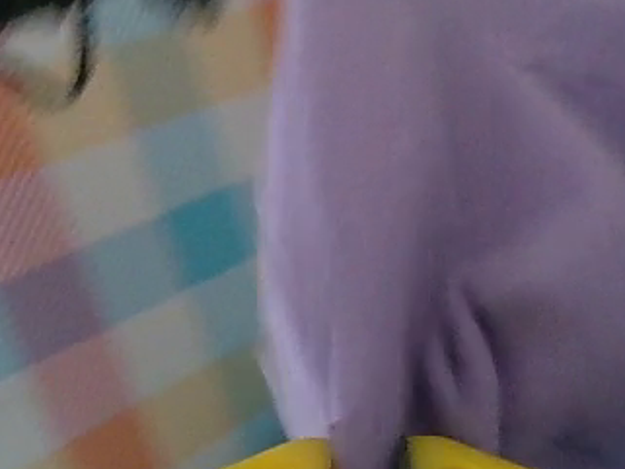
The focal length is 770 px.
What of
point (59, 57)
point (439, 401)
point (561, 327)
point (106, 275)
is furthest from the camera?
point (106, 275)

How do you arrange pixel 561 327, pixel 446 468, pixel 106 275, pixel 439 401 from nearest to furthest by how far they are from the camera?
1. pixel 446 468
2. pixel 439 401
3. pixel 561 327
4. pixel 106 275

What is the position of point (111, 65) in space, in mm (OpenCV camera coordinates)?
(-192, -163, 739)

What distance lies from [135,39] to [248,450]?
47.0 centimetres

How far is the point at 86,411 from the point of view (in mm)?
772

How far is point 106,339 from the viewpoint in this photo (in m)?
0.773

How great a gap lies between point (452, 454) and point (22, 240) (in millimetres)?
689

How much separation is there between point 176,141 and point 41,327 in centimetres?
22.1

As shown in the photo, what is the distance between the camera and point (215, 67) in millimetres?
800

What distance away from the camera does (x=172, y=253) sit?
80.1cm

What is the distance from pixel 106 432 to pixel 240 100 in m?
0.367

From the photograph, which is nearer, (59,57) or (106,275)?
(59,57)

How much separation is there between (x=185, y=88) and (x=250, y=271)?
0.699 ft

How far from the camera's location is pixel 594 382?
0.433 feet

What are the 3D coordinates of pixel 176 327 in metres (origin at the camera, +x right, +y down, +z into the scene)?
(-0.141, 0.097, 0.815)

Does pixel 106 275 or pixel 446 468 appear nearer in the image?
pixel 446 468

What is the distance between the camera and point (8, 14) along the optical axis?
0.971 feet

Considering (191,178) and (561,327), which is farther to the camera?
(191,178)

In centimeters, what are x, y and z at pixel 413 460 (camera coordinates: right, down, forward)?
(1.1, 2.4, 8.3)

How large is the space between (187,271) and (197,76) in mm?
203

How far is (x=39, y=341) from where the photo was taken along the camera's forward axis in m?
0.737

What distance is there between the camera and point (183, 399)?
0.832 m

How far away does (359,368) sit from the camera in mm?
97
